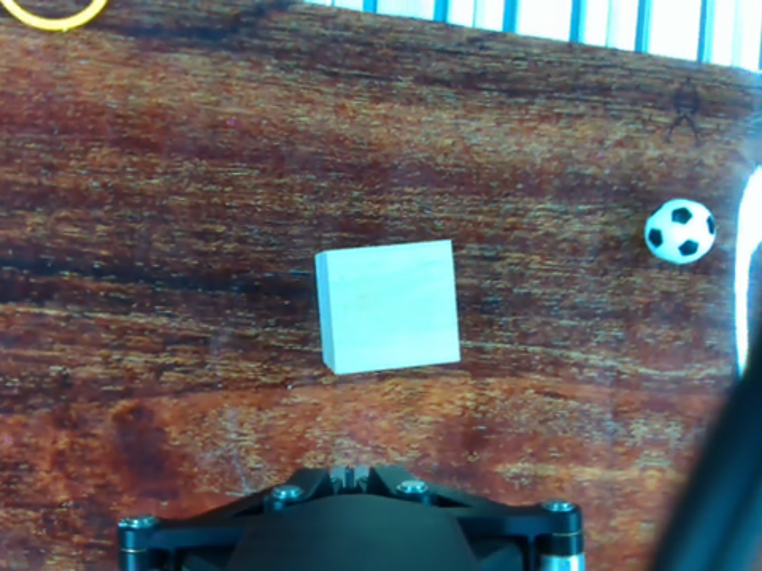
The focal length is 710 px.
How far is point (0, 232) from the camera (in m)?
0.37
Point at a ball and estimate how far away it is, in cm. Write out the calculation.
Location: (680, 230)
Edge pixels: (679, 199), (679, 264)
Size in pixels = 264 - 199 = 65 px
Real size ≈ 3.6 cm
Depth = focal length · real size / size in pixels = 710 · 3.6 / 65 = 39.3 cm
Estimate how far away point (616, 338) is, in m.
0.42
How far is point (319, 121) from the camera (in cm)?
39.3
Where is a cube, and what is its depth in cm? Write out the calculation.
Location: (388, 306)
Edge pixels: (382, 246), (393, 368)
Size in pixels = √((393 - 382)² + (368 - 246)²) = 122 px
Real size ≈ 5.8 cm
Depth = focal length · real size / size in pixels = 710 · 5.8 / 122 = 33.8 cm
